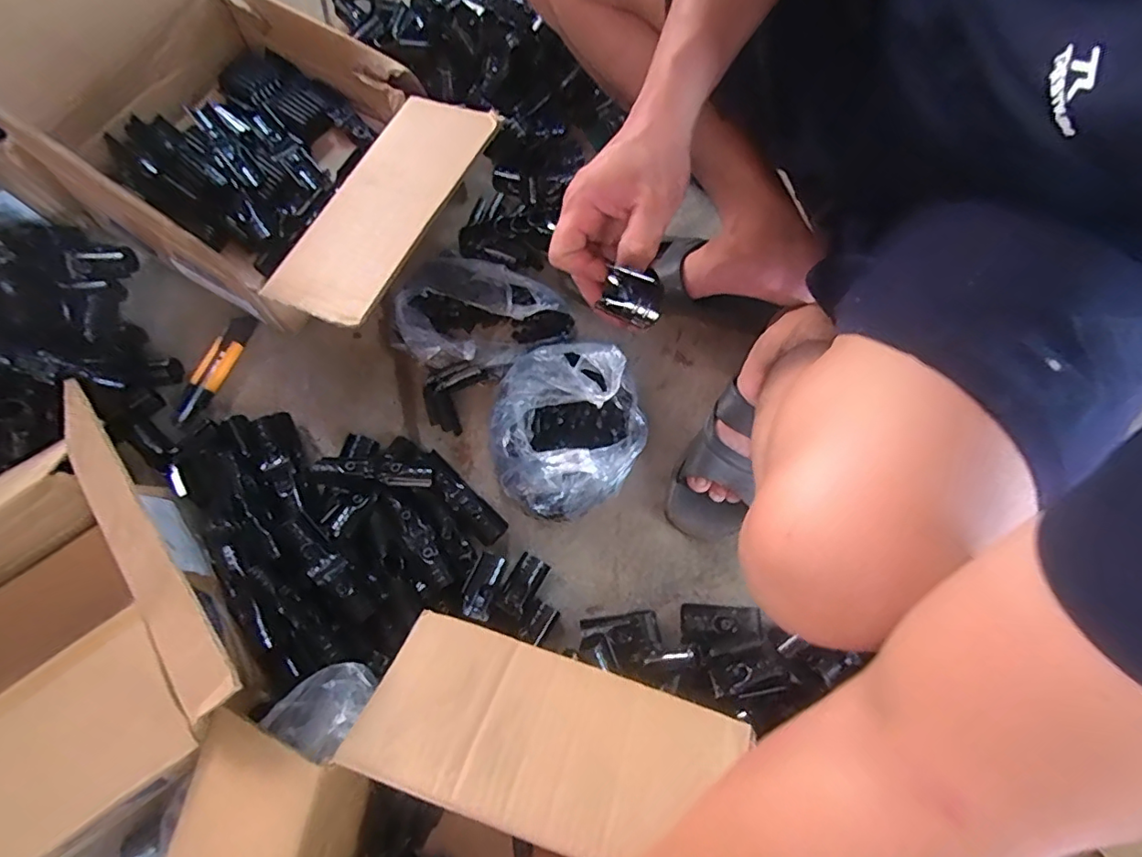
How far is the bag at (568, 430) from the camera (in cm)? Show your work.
Edges: (571, 341), (570, 520)
True size across the line of sight ≈ 19.1 cm
Size in pixels = sqrt((571 - 570)^2 + (520 - 341)^2) = 179 px
Focal length ≈ 560 px
Distance = focal length * true size / size in pixels = 560 * 19.1 / 179 = 59.8 cm
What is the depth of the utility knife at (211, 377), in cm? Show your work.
Edges: (251, 316), (176, 424)
True size across the line of sight ≈ 16.0 cm
Size in pixels = sqrt((251 - 176)^2 + (424 - 316)^2) = 131 px
Distance = focal length * true size / size in pixels = 560 * 16.0 / 131 = 68.4 cm
